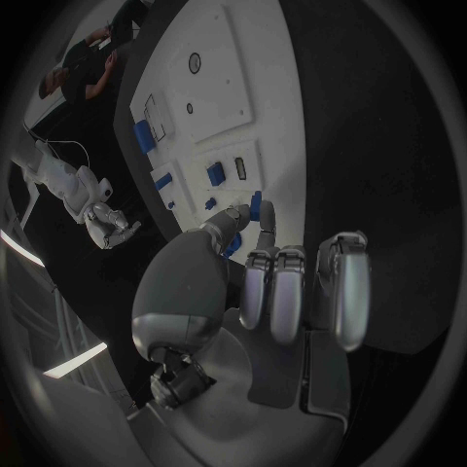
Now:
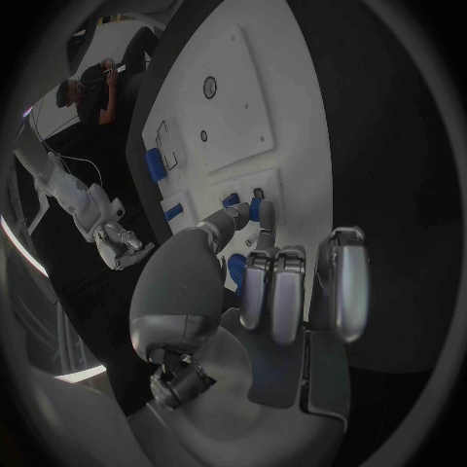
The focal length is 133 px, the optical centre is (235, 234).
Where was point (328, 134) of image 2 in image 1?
[304, 110]
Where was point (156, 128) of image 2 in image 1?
[144, 101]
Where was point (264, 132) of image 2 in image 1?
[243, 106]
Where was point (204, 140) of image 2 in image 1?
[190, 112]
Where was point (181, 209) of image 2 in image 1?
[170, 178]
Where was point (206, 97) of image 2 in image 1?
[191, 72]
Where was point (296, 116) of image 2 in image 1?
[274, 92]
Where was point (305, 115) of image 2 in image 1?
[282, 91]
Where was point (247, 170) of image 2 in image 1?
[229, 141]
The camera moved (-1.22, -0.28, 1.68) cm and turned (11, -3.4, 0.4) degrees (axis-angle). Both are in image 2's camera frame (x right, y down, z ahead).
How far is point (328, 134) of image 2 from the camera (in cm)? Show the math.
Same point in image 1: (304, 110)
Lens distortion: too large to triangulate
Estimated depth ≈ 8.3 cm
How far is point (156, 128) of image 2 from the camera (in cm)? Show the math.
Same point in image 1: (144, 101)
Lens distortion: too large to triangulate
Estimated depth ≈ 22.8 cm
